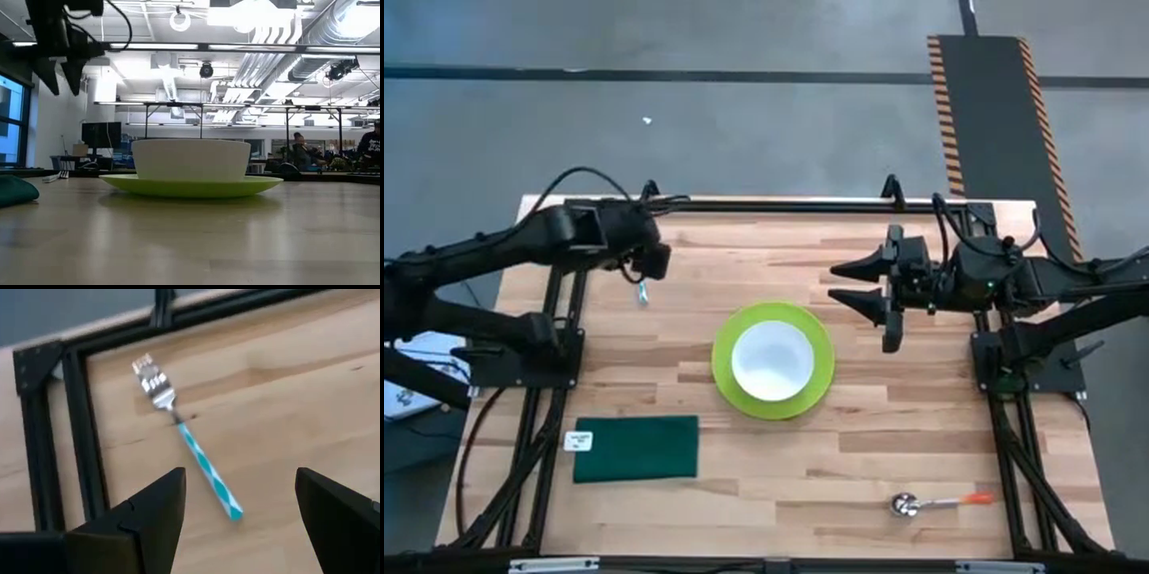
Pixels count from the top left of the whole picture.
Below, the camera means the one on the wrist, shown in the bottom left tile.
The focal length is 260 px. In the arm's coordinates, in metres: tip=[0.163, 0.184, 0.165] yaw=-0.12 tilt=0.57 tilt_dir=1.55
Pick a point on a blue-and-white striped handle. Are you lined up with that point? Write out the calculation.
Blue-and-white striped handle: pixel (196, 453)
Spot straight below the gripper: (243, 488)
Gap right in the picture ≈ -0.052 m
Gap up in the picture ≈ 0.041 m
Picture right, in the arm's axes = (cos(yaw), sin(yaw)) = (cos(-0.12), sin(-0.12)) = (0.993, -0.120)
Picture up, in the arm's axes = (-sin(yaw), cos(yaw)) = (0.120, 0.993)
Move = gap right · picture right + gap up · picture up = -0.052 · (0.993, -0.120) + 0.041 · (0.120, 0.993) = (-0.047, 0.047) m
New position = tip + move = (0.163, 0.184) + (-0.047, 0.047) = (0.116, 0.231) m
Length of the move = √((-0.047)² + 0.047²) = 0.066 m
Lined up (within 0.02 m)? 0.066 ≥ 0.02, so no
